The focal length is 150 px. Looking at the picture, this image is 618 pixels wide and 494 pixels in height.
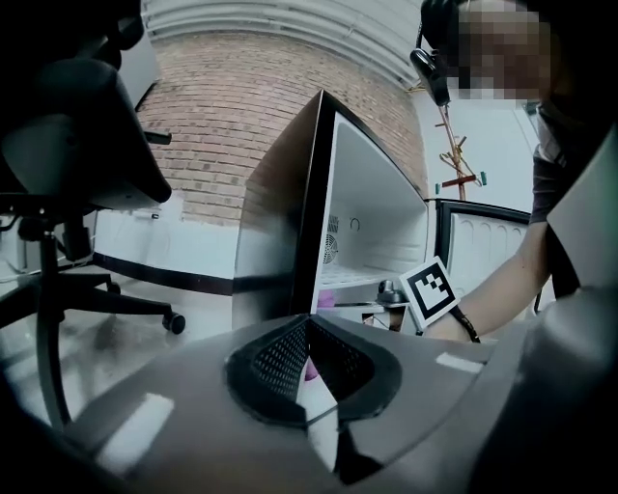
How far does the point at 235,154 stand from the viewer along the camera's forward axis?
70.7 centimetres

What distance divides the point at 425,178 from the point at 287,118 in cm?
143.9

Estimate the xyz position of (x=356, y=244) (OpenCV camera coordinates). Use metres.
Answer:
(0.169, -0.002, 0.489)

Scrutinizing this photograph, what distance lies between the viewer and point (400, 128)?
1.090 meters

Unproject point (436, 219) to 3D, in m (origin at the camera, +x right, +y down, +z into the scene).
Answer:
(0.347, -0.070, 0.314)

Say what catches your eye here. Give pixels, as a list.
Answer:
- chair [88,155]

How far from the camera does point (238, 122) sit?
0.689 metres

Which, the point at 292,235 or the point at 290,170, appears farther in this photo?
the point at 290,170

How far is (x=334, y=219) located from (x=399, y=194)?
0.190 meters

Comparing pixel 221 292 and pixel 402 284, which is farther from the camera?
pixel 221 292

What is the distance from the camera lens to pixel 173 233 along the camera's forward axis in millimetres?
620

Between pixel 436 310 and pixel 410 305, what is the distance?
34 millimetres

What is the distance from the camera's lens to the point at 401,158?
3.562 ft

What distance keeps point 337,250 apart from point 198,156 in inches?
35.87

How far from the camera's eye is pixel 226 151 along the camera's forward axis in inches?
27.17

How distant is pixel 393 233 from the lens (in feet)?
1.344

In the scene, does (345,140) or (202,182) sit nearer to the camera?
(345,140)

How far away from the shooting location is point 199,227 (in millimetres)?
675
